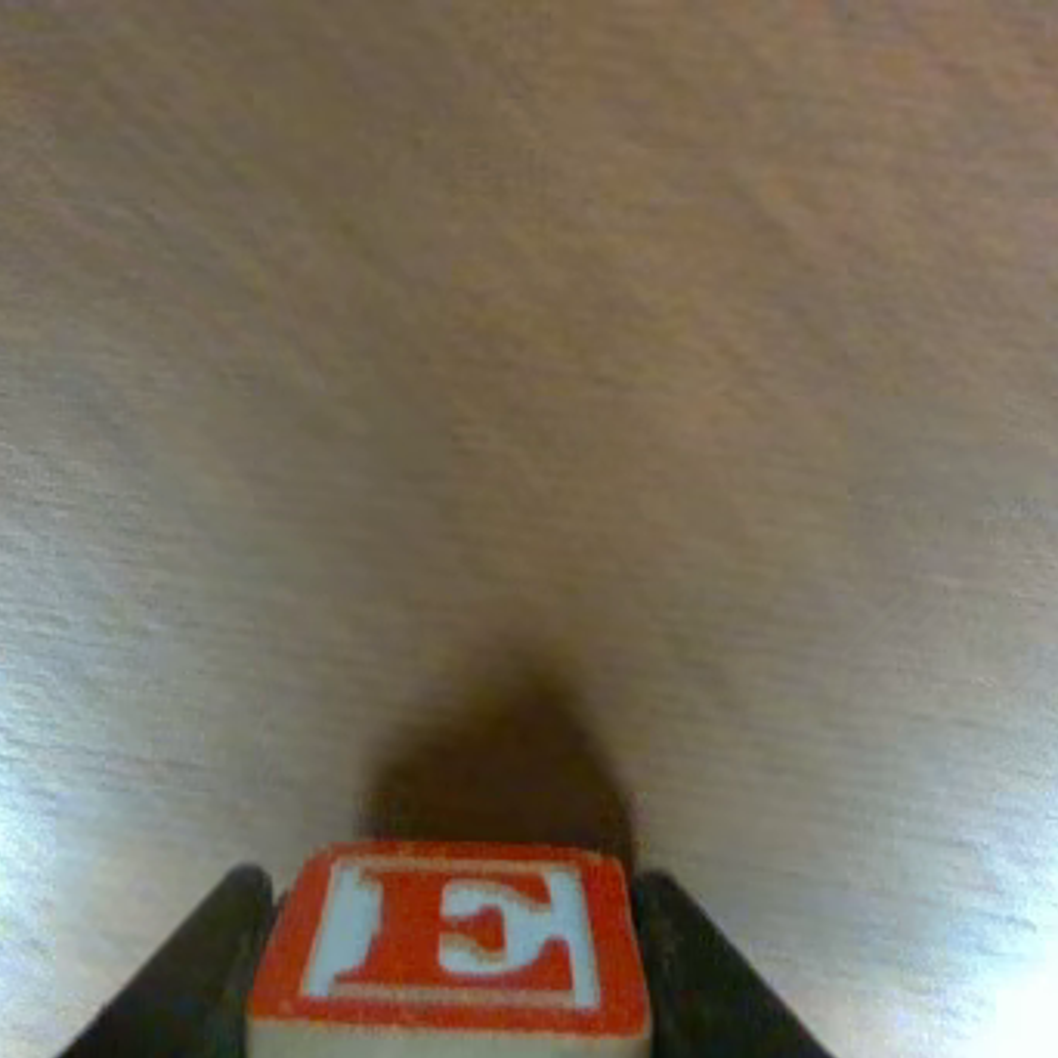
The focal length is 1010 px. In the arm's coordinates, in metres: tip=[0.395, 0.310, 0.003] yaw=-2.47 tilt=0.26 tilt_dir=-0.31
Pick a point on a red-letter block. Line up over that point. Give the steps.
Red-letter block: pixel (447, 991)
Spot straight below the gripper: (440, 921)
Offset right in the picture ≈ 0.004 m
Offset up in the picture ≈ 0.008 m (measured parallel to the ground, though from here the point appears below the landing spot)
Picture right, in the arm's axes = (cos(yaw), sin(yaw)) = (cos(-2.47), sin(-2.47)) = (-0.783, -0.622)
Picture up, in the arm's axes = (-sin(yaw), cos(yaw)) = (0.622, -0.783)
Move = offset right × picture right + offset up × picture up = 0.004 × (-0.783, -0.622) + 0.008 × (0.622, -0.783) = (0.002, -0.009) m
New position = tip + move = (0.395, 0.310) + (0.002, -0.009) = (0.397, 0.301) m
Distance to move = √(0.002² + (-0.009)²) = 0.009 m
Already lined up (within 0.02 m)? 0.009 < 0.02, so yes
